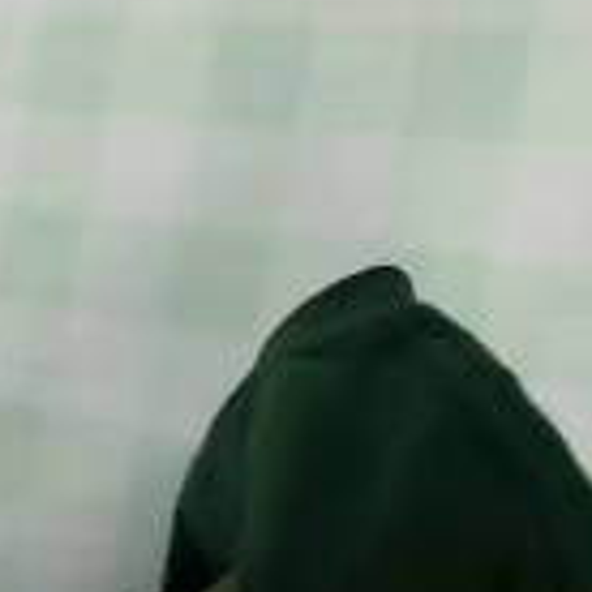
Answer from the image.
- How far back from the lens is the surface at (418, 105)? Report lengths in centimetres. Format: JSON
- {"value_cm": 35.6}
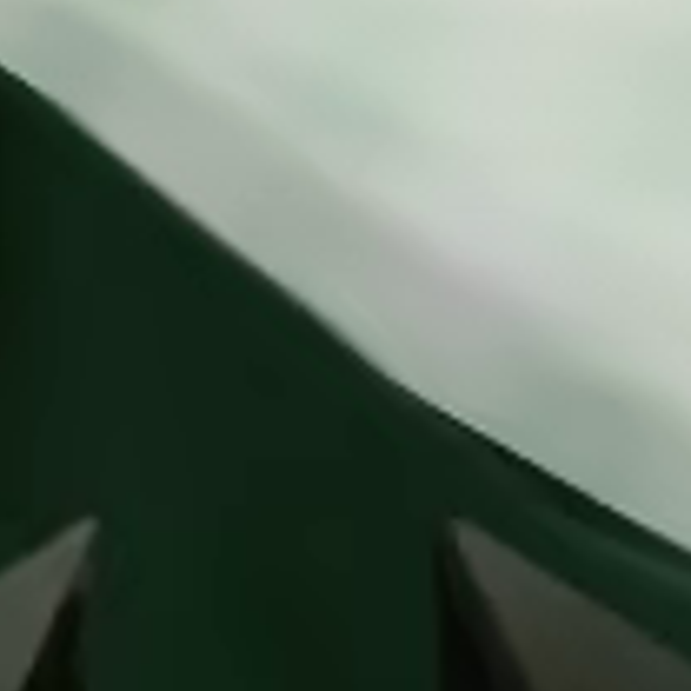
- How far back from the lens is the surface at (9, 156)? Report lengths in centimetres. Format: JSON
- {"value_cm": 36.9}
